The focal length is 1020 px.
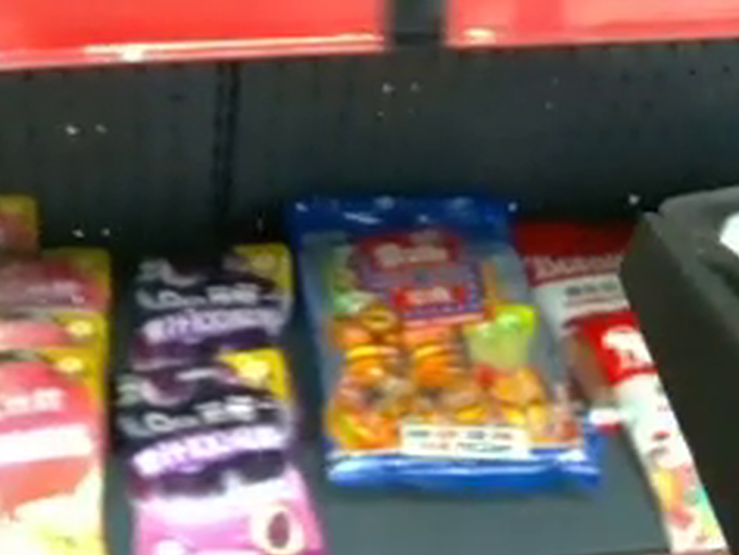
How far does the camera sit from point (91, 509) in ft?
1.885

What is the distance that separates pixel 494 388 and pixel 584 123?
225 mm

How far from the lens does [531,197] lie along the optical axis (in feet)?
2.695

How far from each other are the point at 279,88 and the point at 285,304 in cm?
14.3

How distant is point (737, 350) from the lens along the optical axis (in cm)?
11.3

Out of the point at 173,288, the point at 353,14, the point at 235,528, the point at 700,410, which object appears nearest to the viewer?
the point at 700,410

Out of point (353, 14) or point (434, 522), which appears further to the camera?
point (434, 522)

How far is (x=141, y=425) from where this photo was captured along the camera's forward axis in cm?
62.3

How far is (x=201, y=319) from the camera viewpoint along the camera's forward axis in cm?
68.2

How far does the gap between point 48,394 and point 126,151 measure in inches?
7.34

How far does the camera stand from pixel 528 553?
0.626 m

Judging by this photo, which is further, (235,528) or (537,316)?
(537,316)

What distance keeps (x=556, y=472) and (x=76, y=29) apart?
45.7 cm

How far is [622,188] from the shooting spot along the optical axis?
2.762 ft

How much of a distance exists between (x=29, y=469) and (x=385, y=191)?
33.8 cm

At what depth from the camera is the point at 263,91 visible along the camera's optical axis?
68.4 cm

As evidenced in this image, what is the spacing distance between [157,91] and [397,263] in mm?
199

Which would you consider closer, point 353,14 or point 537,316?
point 353,14

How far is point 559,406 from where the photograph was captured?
0.668 metres

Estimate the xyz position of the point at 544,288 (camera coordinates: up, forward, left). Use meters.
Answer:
(-0.009, 0.758, -0.117)

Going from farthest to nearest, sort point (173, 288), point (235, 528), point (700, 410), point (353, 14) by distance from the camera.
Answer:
point (173, 288) > point (235, 528) > point (353, 14) > point (700, 410)

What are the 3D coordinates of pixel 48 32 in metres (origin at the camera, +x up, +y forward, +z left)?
(0.066, 0.268, 0.086)

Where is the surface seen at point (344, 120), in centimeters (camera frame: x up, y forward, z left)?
(10.7, 72.0, 2.0)
